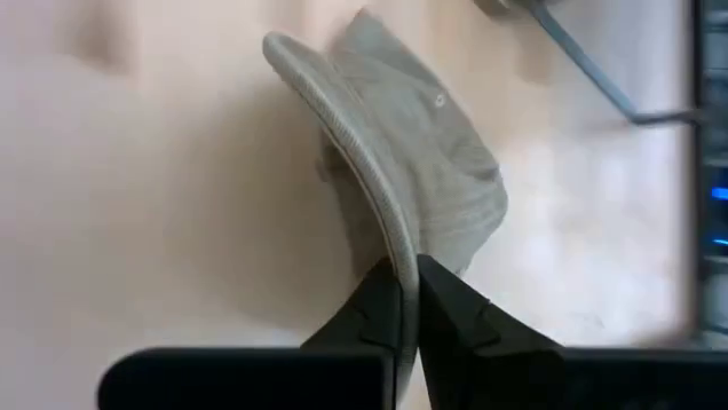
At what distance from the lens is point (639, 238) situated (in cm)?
43.0

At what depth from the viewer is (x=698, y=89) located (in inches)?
19.84

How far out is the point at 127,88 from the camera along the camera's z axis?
170 millimetres

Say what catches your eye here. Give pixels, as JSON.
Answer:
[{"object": "soft tan fabric cap", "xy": [397, 181]}]

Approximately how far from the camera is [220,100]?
0.191 m

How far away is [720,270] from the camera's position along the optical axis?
1.595 ft

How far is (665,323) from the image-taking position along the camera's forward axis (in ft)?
1.523

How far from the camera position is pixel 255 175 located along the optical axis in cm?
20.1

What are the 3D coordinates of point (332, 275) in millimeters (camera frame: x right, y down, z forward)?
(-19, 43, 226)

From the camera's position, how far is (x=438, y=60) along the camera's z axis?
269 mm

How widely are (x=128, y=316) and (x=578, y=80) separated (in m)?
0.415

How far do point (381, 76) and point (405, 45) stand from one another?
3.5cm

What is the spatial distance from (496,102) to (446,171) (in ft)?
0.286

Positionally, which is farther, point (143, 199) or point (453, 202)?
point (453, 202)

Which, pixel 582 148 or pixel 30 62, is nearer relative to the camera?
pixel 30 62

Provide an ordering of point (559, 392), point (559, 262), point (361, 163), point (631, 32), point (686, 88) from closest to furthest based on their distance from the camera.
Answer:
1. point (559, 392)
2. point (361, 163)
3. point (559, 262)
4. point (631, 32)
5. point (686, 88)

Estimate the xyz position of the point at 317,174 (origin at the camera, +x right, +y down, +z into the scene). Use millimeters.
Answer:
(-27, -18, 220)

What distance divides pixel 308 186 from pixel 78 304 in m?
0.122
